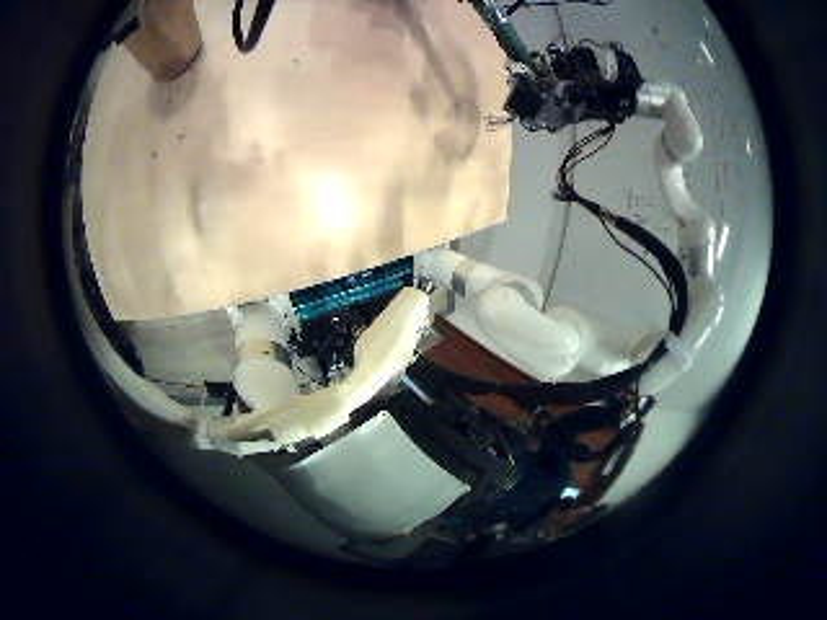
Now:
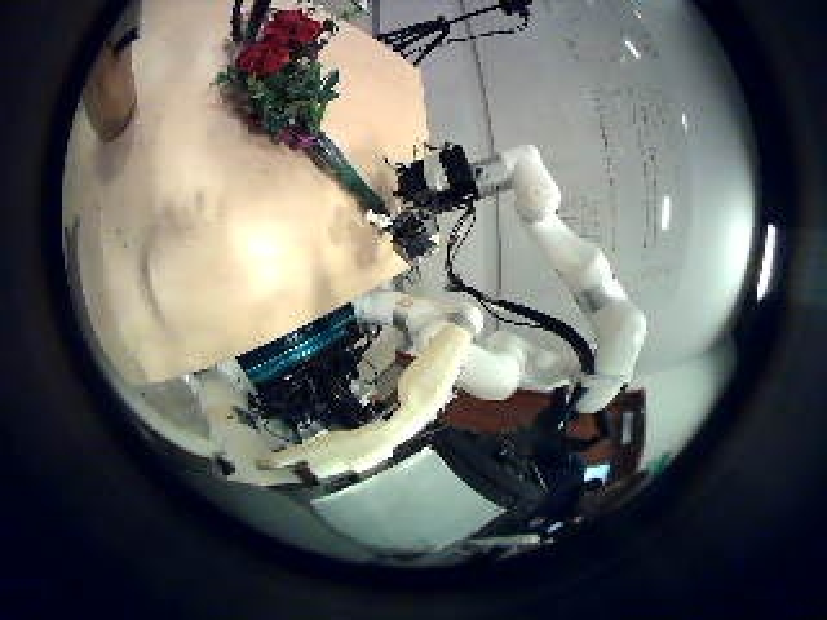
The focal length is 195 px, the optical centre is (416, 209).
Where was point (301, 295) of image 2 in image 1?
[368, 237]
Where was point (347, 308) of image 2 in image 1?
[407, 261]
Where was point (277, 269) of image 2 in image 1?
[348, 211]
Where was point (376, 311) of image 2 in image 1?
[435, 269]
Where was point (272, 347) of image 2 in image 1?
[324, 288]
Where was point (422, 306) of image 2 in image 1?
[483, 271]
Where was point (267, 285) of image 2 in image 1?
[336, 225]
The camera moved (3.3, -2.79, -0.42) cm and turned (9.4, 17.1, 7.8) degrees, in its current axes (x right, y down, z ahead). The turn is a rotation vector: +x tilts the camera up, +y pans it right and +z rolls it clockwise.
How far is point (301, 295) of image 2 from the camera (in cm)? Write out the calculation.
Same point in image 1: (368, 237)
Lens distortion: too large to triangulate
Estimated depth ≈ 32.8 cm
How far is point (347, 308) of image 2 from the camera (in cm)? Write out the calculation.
Same point in image 1: (407, 261)
Lens distortion: too large to triangulate
Estimated depth ≈ 46.2 cm
